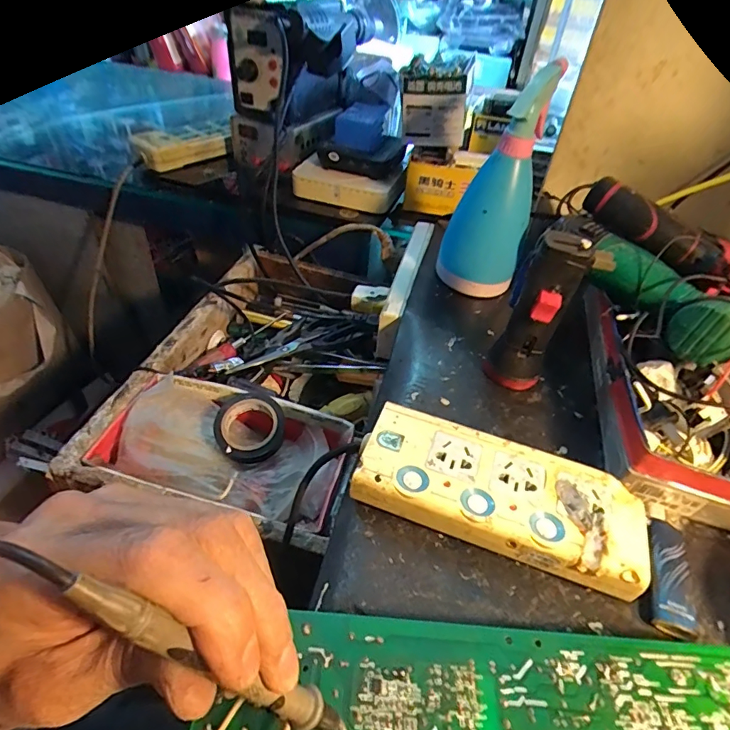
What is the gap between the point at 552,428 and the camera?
1.187ft

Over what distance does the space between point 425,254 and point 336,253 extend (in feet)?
0.426

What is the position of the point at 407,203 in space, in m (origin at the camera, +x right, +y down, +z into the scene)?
(0.059, -0.224, 0.632)

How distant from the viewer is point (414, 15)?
2235 millimetres

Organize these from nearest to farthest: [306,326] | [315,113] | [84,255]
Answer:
[306,326] < [315,113] < [84,255]

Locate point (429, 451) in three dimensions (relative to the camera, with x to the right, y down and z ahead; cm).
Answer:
(4.2, 5.6, 29.6)

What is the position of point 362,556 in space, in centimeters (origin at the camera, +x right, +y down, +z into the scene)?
(-0.2, 11.6, 27.6)

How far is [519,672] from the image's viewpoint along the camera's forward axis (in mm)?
209

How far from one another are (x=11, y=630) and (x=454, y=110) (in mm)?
603

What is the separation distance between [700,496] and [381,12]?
2.510m

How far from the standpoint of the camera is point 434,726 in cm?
19.3

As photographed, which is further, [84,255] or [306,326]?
[84,255]

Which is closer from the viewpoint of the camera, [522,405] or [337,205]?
[522,405]

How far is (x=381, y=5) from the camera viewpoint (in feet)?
6.936

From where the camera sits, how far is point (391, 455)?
293 millimetres

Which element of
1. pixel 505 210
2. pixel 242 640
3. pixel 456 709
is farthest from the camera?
pixel 505 210

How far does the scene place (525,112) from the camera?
383mm

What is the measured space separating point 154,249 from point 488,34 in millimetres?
2101

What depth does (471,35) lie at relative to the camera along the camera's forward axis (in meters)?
2.214

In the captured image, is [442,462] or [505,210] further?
[505,210]

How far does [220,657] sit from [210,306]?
0.476 m

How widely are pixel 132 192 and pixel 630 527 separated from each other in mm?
768

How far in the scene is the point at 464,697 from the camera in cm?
20.1
